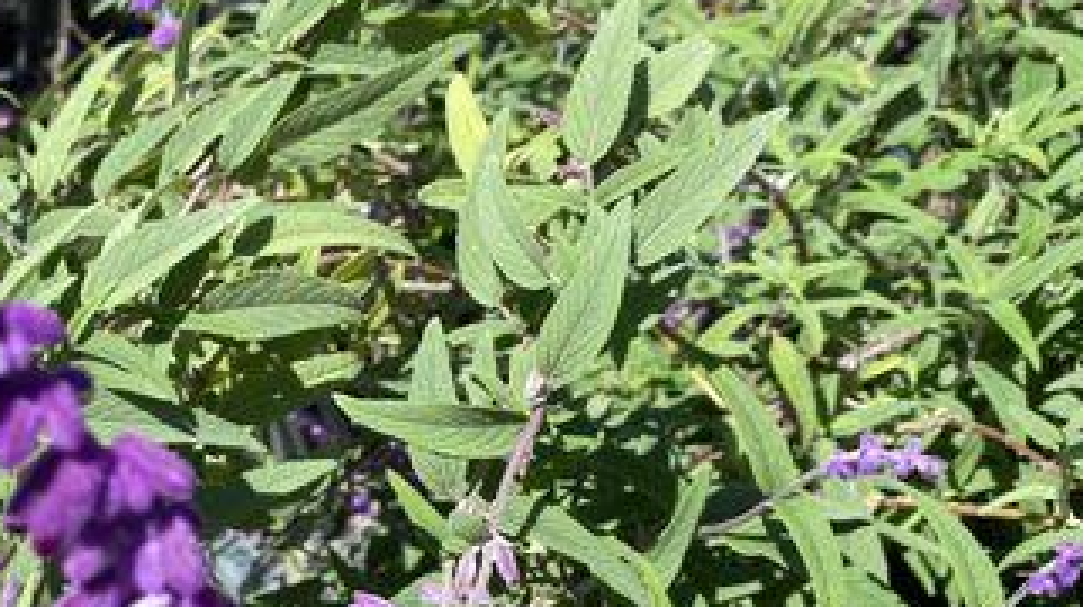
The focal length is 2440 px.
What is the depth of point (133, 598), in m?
0.935
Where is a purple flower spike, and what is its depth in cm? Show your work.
Pixel: (882, 463)
Opposite edges: (818, 467), (942, 463)
Size in the image = √((942 − 818)² + (467 − 463)²) = 124 px
Real size ≈ 6.7 cm
Distance from the camera = focal length × real size ÷ size in the image = 2440 × 6.7 ÷ 124 = 131.8 cm
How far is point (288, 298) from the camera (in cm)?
129.8
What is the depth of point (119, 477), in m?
0.918
